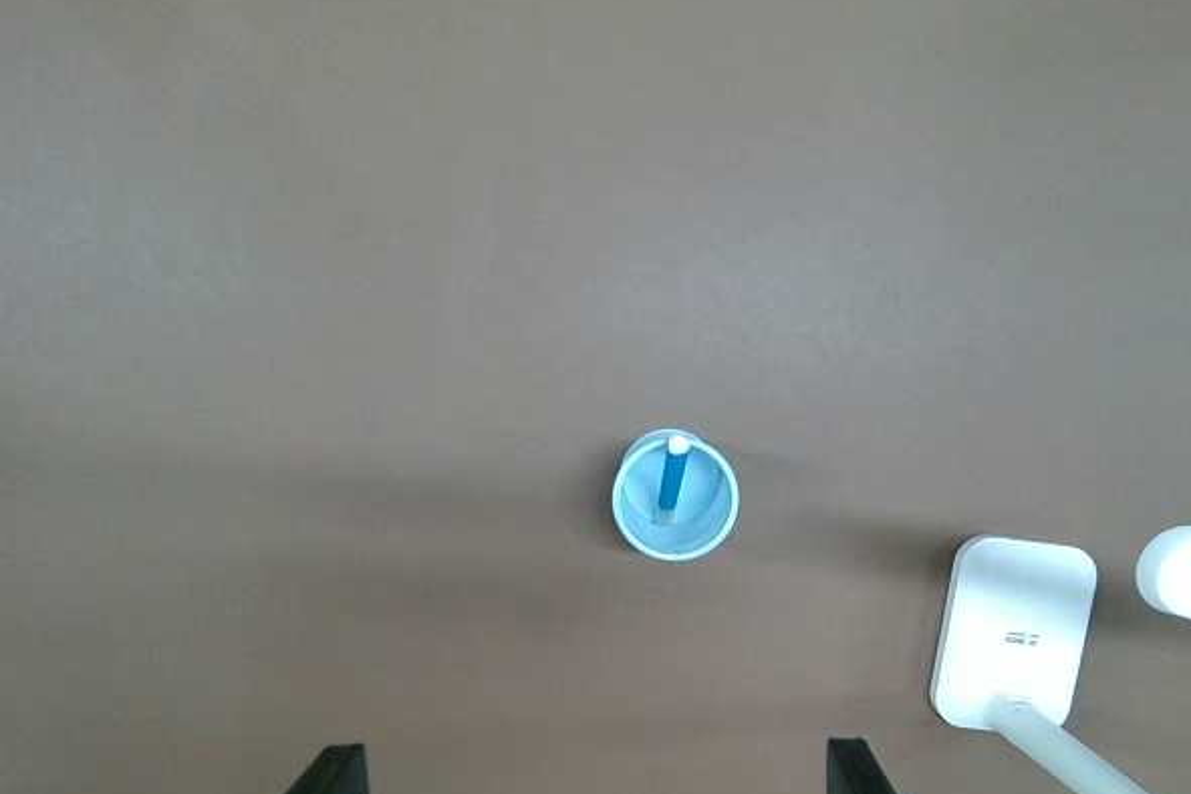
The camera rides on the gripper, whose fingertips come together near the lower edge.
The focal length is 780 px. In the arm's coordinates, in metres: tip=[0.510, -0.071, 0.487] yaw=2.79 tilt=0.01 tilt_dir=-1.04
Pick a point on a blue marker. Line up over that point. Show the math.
Blue marker: pixel (678, 448)
Where the gripper would land: (633, 481)
Offset right in the picture ≈ 0.033 m
Offset up in the picture ≈ 0.032 m
Picture right, in the arm's axes = (cos(yaw), sin(yaw)) = (cos(2.79), sin(2.79)) = (-0.939, 0.344)
Picture up, in the arm's axes = (-sin(yaw), cos(yaw)) = (-0.344, -0.939)
Move = offset right × picture right + offset up × picture up = 0.033 × (-0.939, 0.344) + 0.032 × (-0.344, -0.939) = (-0.042, -0.019) m
Target = tip + move = (0.510, -0.071) + (-0.042, -0.019) = (0.468, -0.090) m
Distance to move = √((-0.042)² + (-0.019)²) = 0.046 m
Lined up before the move (within 0.02 m)? 0.046 ≥ 0.02, so no
